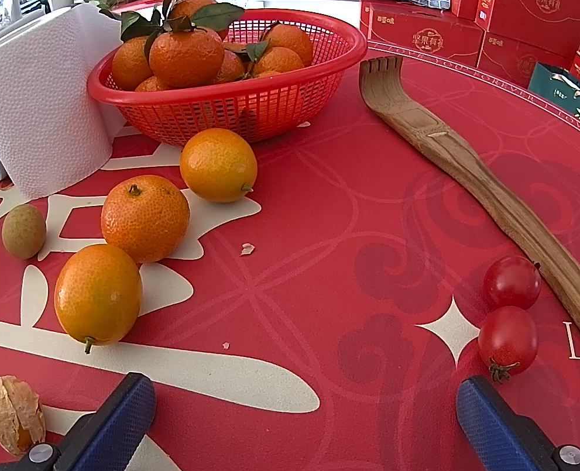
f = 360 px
Who's closer to the camera, the spot at pixel (302, 315) or the spot at pixel (317, 22)?
=> spot at pixel (302, 315)
Give me the range from the camera to the spot at pixel (563, 171). Answer in inches. Just the number.
=> 7.7
I'd like the distance from the camera to the spot at pixel (390, 66). Answer in inches. Just the number.
=> 8.7
the spot at pixel (105, 27) further than 3.4 inches from cam
=> Yes
